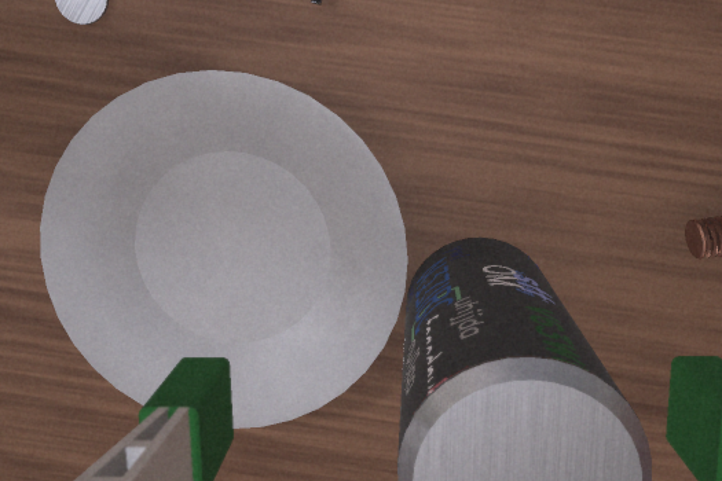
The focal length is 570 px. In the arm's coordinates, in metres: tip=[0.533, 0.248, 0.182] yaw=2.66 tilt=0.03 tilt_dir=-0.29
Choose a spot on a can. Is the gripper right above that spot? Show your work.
Can: at (508, 393)
Going straight down, the gripper lands at: (432, 227)
Error right in the image: about 0.015 m
Error up in the image: about -0.011 m
Image right, in the arm's axes = (cos(yaw), sin(yaw)) = (cos(2.66), sin(2.66)) = (-0.886, 0.463)
Image up, in the arm's axes = (-sin(yaw), cos(yaw)) = (-0.463, -0.886)
Move = error right * image right + error up * image up = 0.015 * (-0.886, 0.463) + (-0.011) * (-0.463, -0.886) = (-0.008, 0.017) m
Goal = tip + move = (0.533, 0.248) + (-0.008, 0.017) = (0.525, 0.265) m
Distance to move = sqrt((-0.008)^2 + 0.017^2) = 0.019 m
Lined up (within 0.02 m)? 0.019 < 0.02, so yes
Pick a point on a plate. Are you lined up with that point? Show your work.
Plate: at (224, 242)
Going straight down, the gripper lands at: (432, 227)
Error right in the image: about -0.095 m
Error up in the image: about -0.006 m
Image right, in the arm's axes = (cos(yaw), sin(yaw)) = (cos(2.66), sin(2.66)) = (-0.886, 0.463)
Image up, in the arm's axes = (-sin(yaw), cos(yaw)) = (-0.463, -0.886)
Move = error right * image right + error up * image up = -0.095 * (-0.886, 0.463) + (-0.006) * (-0.463, -0.886) = (0.087, -0.039) m
Goal = tip + move = (0.533, 0.248) + (0.087, -0.039) = (0.620, 0.209) m
Distance to move = sqrt(0.087^2 + (-0.039)^2) = 0.095 m
Lined up (within 0.02 m)? 0.095 >= 0.02, so no
